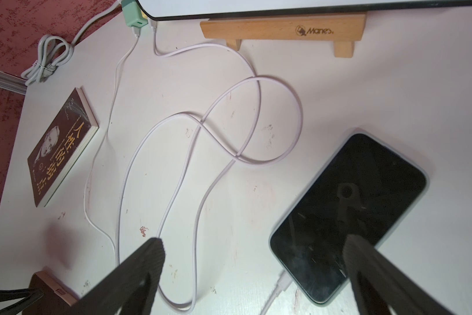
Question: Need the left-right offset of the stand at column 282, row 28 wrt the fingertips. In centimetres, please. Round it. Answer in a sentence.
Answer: I need to move sideways to line up with the stand at column 282, row 28, and the move is 3 centimetres right.

